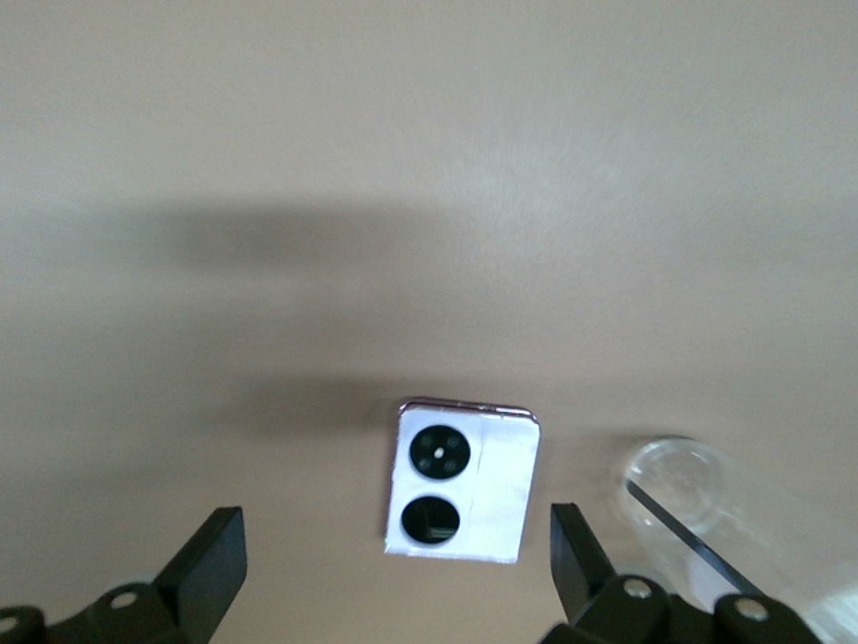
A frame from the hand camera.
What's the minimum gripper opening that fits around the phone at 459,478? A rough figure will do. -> Approx. 7 cm
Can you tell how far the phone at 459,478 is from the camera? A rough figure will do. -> Approx. 27 cm
